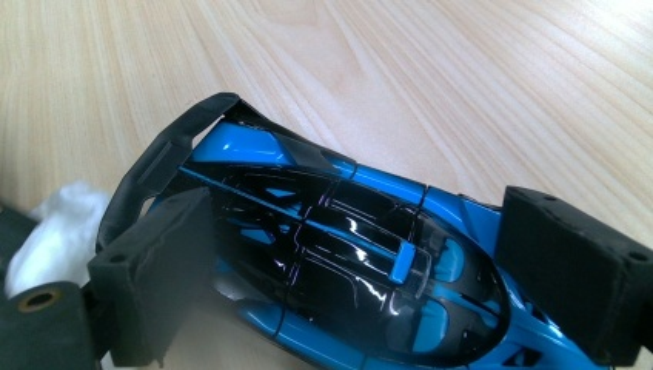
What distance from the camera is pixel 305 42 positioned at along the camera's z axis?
0.183 metres

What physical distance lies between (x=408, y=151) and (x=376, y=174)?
0.038 meters

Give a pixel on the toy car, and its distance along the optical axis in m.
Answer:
(339, 270), 0.087 m

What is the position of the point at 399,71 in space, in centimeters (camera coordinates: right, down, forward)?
(3.7, -5.7, 16.9)

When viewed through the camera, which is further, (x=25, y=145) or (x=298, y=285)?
(x=25, y=145)

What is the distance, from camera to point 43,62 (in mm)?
187

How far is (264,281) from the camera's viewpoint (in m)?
0.091

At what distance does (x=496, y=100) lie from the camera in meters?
0.156

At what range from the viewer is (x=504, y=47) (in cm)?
17.4

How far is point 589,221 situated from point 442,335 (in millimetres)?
44

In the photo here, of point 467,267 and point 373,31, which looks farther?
point 373,31

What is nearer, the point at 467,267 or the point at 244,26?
the point at 467,267

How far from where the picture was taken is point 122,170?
14.7 centimetres

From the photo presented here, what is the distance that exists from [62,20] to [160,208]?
21.3cm

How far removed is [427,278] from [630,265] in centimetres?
4.5

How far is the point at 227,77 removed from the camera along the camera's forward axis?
0.173 m

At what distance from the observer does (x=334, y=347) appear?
0.088 metres

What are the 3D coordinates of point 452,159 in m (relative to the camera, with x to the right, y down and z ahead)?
(0.053, -0.011, 0.142)
